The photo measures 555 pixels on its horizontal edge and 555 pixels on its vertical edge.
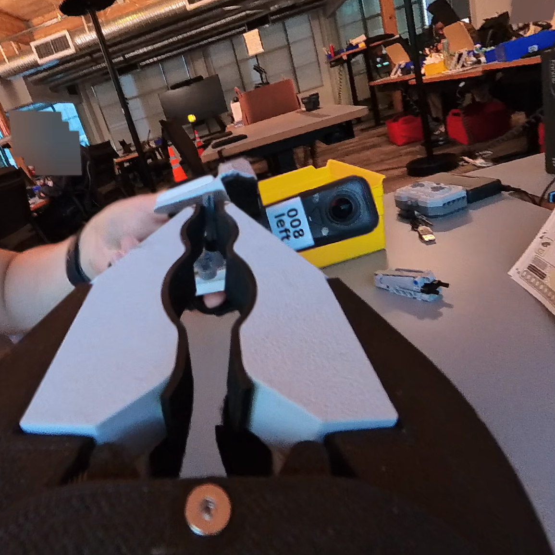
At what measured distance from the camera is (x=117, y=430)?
6.4 cm

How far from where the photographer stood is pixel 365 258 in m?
0.55

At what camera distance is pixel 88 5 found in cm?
230.7

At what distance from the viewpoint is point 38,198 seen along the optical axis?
10.420 feet

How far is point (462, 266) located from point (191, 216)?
42.4cm

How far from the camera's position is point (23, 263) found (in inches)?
15.17

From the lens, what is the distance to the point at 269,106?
9.203ft

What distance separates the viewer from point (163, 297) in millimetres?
88

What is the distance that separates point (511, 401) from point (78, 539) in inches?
12.36

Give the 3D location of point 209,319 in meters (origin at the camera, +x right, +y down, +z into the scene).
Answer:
(-0.094, 0.050, 0.495)

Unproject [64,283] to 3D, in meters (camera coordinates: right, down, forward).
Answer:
(-0.204, 0.004, 0.338)

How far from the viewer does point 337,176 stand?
0.68 m

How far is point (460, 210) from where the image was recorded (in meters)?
0.62

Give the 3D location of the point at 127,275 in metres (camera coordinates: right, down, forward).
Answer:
(-0.039, -0.001, 0.093)
